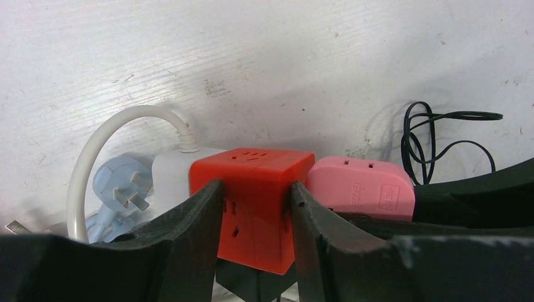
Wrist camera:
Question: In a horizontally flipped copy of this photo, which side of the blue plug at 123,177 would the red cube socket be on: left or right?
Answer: Left.

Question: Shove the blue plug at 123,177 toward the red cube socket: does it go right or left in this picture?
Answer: Right.

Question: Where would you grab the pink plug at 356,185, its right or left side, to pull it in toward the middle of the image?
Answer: Left.

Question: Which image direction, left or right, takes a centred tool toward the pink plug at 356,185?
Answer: Right.

